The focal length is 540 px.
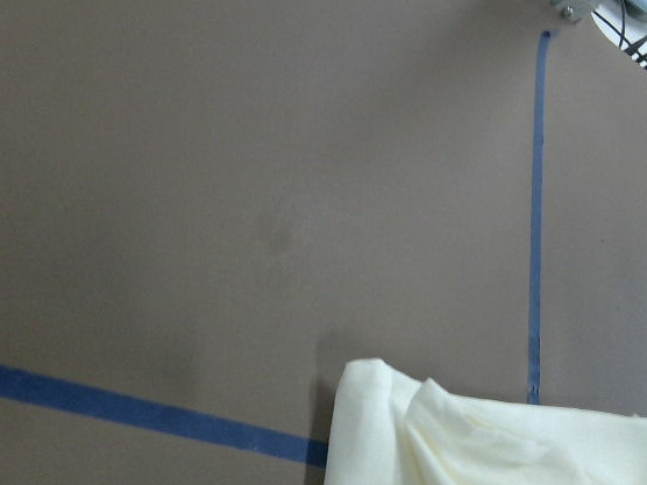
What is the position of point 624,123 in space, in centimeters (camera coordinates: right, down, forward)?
(25.6, -10.1, 46.1)

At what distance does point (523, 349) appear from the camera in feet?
1.05

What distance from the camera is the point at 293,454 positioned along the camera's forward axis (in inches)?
8.92

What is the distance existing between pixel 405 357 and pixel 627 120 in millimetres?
338

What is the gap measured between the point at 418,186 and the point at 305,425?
0.15 m

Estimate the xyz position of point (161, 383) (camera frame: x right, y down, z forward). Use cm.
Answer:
(-6.2, 5.3, 20.5)

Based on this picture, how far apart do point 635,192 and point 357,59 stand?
0.911 feet

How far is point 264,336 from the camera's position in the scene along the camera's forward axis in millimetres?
233

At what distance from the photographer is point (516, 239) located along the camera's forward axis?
343 millimetres

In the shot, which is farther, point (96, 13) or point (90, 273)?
point (96, 13)

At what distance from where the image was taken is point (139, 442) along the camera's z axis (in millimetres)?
196

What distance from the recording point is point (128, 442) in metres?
0.19

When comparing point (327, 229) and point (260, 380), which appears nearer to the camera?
point (260, 380)

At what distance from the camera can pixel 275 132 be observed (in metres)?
0.26

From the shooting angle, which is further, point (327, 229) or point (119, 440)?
point (327, 229)

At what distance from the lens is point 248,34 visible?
10.67 inches

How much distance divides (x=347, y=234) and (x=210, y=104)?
3.57 inches

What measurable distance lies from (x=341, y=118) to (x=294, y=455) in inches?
6.68

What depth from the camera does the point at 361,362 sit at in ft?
0.81

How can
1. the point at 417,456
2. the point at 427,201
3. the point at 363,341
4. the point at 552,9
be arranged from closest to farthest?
the point at 417,456 < the point at 363,341 < the point at 427,201 < the point at 552,9

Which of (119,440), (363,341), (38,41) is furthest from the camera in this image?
(363,341)

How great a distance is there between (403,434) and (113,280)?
0.460 ft

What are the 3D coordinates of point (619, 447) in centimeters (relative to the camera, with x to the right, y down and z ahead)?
(18.0, 12.4, 33.0)
